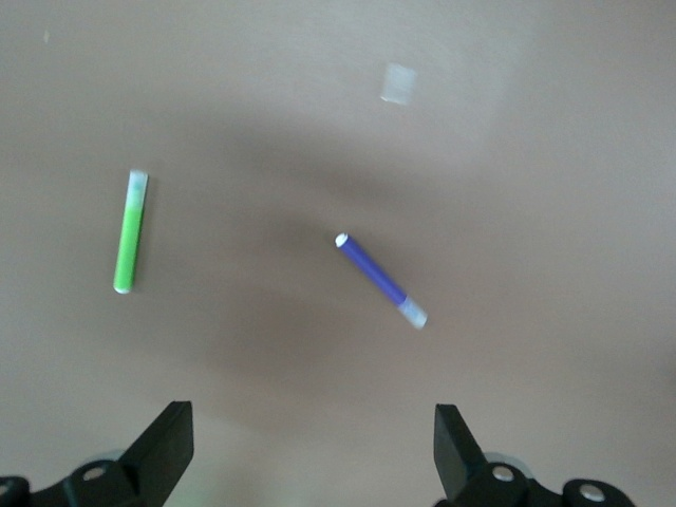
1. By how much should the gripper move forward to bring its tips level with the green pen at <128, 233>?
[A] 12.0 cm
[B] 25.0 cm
B
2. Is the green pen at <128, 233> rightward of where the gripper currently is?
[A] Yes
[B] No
B
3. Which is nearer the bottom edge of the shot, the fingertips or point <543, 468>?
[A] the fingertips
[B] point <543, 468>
B
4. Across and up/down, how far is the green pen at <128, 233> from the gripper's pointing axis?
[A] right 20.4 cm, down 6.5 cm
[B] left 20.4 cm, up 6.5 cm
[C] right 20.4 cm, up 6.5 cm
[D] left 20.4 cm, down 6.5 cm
B
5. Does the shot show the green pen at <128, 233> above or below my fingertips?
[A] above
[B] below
A
